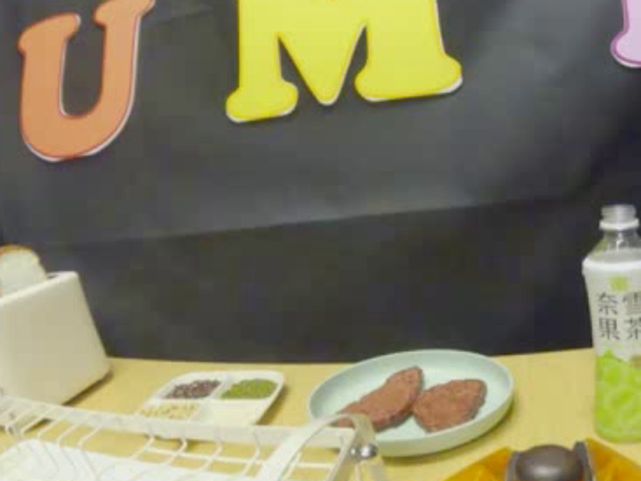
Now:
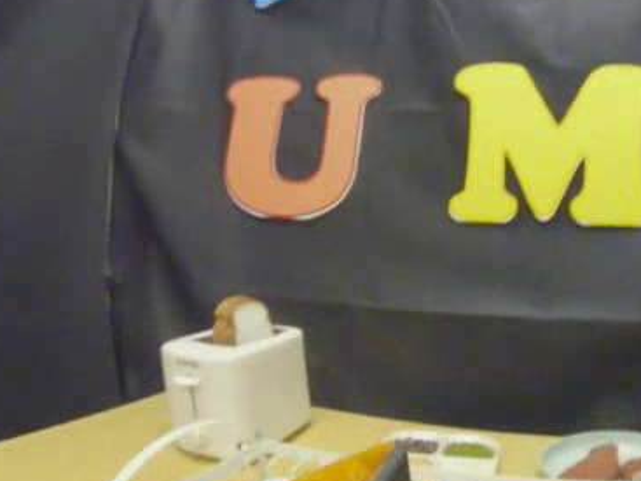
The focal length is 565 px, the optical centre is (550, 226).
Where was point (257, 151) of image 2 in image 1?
[46, 94]
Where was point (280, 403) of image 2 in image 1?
[59, 356]
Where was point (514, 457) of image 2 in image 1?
[296, 394]
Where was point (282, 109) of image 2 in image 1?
[65, 45]
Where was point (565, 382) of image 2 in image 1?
[379, 294]
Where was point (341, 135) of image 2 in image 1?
[119, 57]
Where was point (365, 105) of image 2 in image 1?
[140, 21]
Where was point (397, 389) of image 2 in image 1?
[199, 325]
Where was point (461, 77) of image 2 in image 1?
out of view
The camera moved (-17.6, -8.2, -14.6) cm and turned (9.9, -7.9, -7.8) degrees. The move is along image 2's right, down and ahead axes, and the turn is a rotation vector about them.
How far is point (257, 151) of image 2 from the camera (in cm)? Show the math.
Same point in image 1: (46, 94)
Lens distortion: too large to triangulate
Estimated depth ≈ 92.6 cm
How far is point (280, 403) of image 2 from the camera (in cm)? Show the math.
Same point in image 1: (59, 356)
Lens distortion: too large to triangulate
Estimated depth ≈ 64.2 cm
